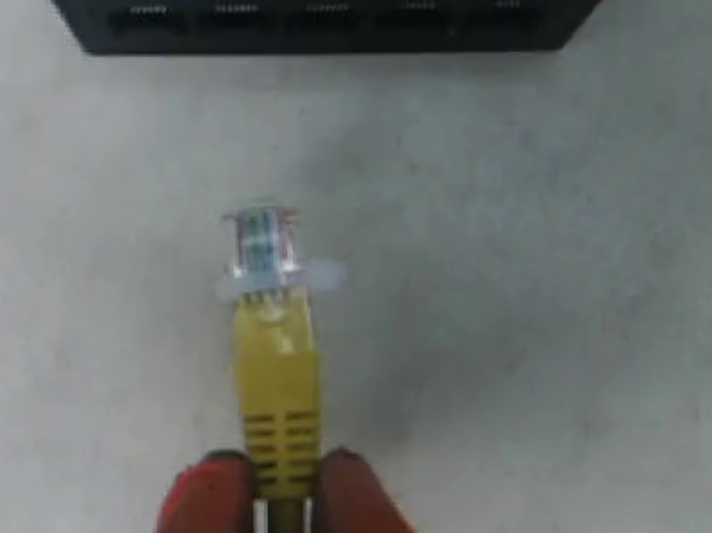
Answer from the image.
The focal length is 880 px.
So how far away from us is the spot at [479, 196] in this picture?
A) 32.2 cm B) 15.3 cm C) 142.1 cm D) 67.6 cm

B) 15.3 cm

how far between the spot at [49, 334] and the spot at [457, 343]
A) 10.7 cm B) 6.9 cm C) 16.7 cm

B) 6.9 cm

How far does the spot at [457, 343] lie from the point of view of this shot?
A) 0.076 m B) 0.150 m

B) 0.150 m

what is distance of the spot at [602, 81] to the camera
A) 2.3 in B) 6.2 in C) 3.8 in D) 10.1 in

B) 6.2 in

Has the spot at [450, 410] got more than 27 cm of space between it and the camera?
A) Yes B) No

B) No

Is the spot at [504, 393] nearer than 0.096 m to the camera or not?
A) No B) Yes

A) No

